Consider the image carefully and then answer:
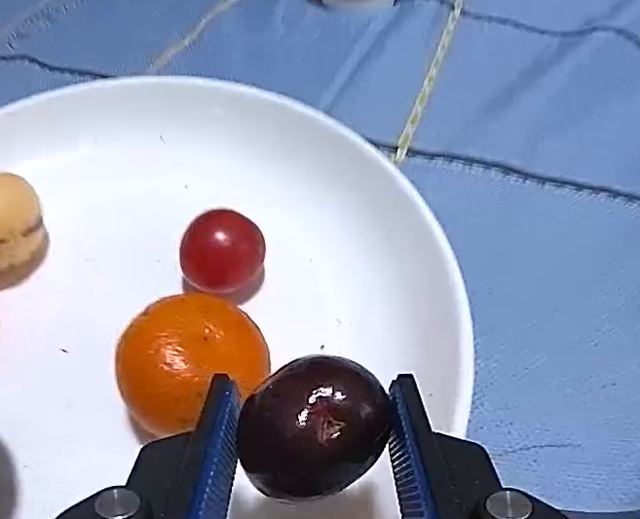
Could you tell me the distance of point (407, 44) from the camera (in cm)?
35.9

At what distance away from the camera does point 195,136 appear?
26.0 cm

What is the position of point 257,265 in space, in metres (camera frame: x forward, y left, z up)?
(0.210, 0.022, -0.002)

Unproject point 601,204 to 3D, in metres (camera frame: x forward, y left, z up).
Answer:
(0.265, -0.135, 0.025)

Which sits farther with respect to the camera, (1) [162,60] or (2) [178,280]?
(1) [162,60]

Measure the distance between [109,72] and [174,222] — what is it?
6.04 inches

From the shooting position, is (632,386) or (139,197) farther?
(139,197)

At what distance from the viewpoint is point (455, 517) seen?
0.08 m

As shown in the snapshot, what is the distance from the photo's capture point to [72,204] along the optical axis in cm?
24.8

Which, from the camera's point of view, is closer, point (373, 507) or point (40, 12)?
point (373, 507)

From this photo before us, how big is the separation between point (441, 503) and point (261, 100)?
205mm

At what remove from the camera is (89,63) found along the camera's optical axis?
1.133 feet

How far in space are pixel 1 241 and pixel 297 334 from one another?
0.382ft

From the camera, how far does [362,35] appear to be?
36.8 cm

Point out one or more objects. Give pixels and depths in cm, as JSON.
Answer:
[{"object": "smooth dark plum", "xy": [314, 425], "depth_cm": 10.7}, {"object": "blue checked cloth", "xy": [604, 182], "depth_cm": 27.6}]

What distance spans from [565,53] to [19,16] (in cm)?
40.3

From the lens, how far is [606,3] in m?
0.40

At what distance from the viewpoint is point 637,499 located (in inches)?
6.72
